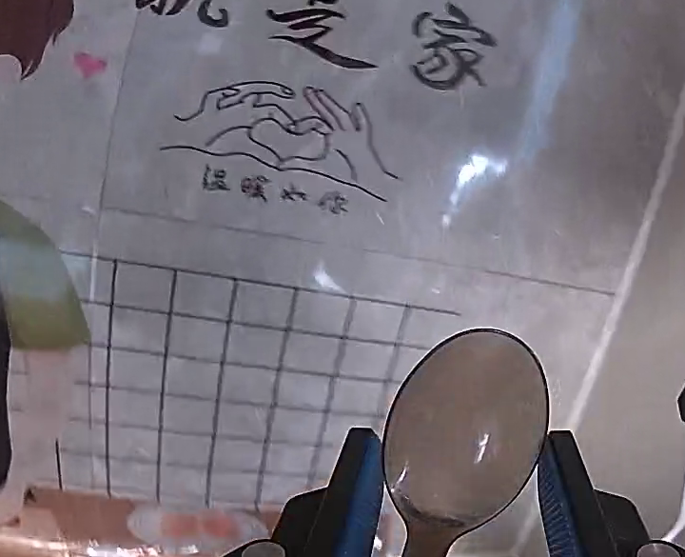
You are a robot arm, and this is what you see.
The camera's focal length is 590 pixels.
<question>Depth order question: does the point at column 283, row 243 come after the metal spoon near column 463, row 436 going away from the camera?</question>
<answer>Yep.</answer>
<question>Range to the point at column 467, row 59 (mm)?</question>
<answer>Approximately 359 mm.</answer>
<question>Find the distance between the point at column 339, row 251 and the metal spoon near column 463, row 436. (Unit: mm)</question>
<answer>Approximately 269 mm.</answer>
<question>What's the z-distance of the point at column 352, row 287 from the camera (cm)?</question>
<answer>Approximately 40.0 cm.</answer>
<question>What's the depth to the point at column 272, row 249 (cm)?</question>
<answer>Approximately 37.9 cm.</answer>
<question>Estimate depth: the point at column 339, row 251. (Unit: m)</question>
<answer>Approximately 0.389 m.</answer>
